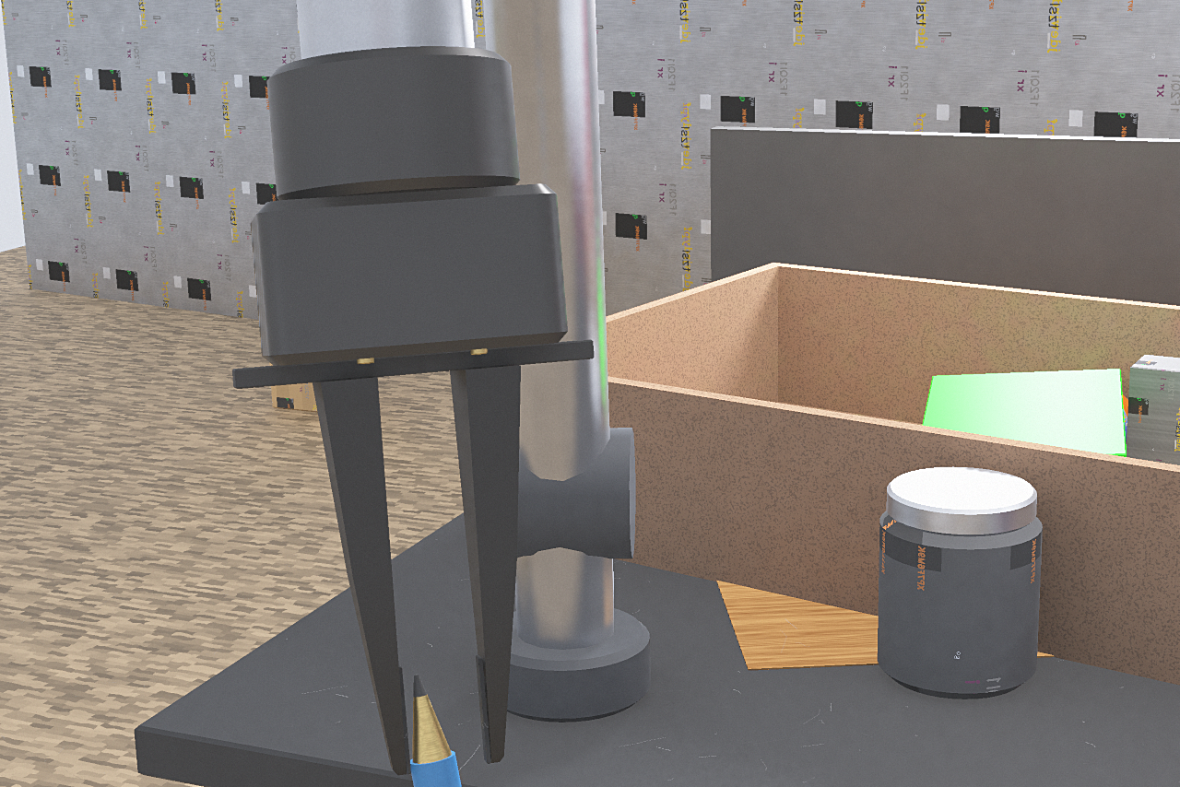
For this image, determine the depth of the point at column 430, row 648. A rough figure will do. Answer: Along the camera's viewing axis, the point at column 430, row 648 is 1096 mm out.
For this image, determine the depth of the jar at column 959, row 582. A rough figure will do. Answer: Along the camera's viewing axis, the jar at column 959, row 582 is 986 mm out.
For this image, determine the depth of the point at column 1053, row 635. A rough figure will do. Answer: Along the camera's viewing axis, the point at column 1053, row 635 is 1060 mm out.
For this image, determine the depth of the point at column 209, row 483. A rough figure will do. Answer: Along the camera's viewing axis, the point at column 209, row 483 is 3990 mm out.
For this image, determine the depth of the point at column 821, row 579. A rough figure will do. Answer: Along the camera's viewing axis, the point at column 821, row 579 is 1144 mm out.
For this image, determine the depth of the point at column 666, row 554. A rough figure will do. Answer: Along the camera's viewing axis, the point at column 666, row 554 is 1210 mm out.
How much distance separates the camera from the point at column 926, row 190? A rough figure will do. Answer: The point at column 926, row 190 sits 1713 mm from the camera.
How much distance separates the camera from the point at column 493, row 54? A rough figure will do. Answer: The depth of the point at column 493, row 54 is 563 mm.
